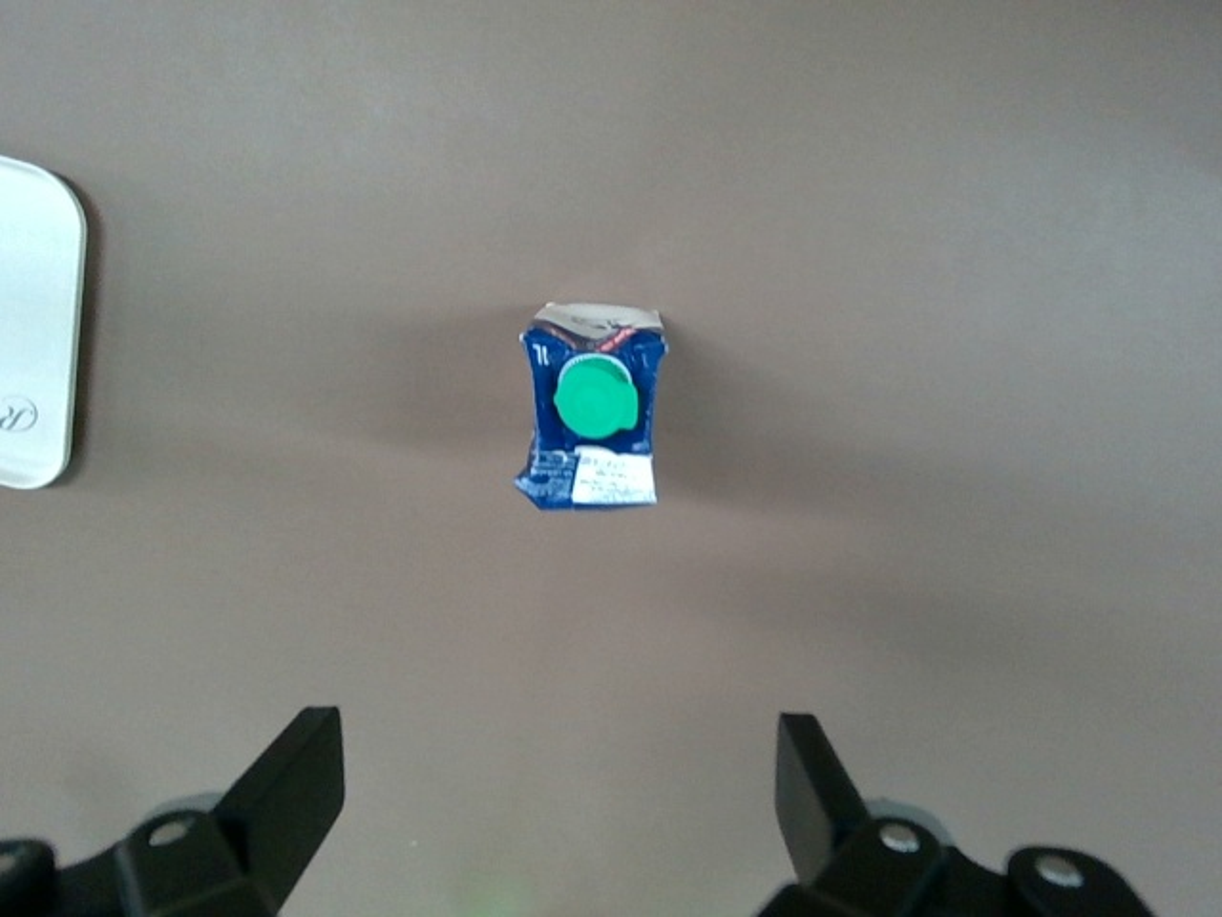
### camera to the green cap distance pls
No need to be exact.
301 mm

### 50 mm of clearance, enough for the green cap? (Y/N)
Y

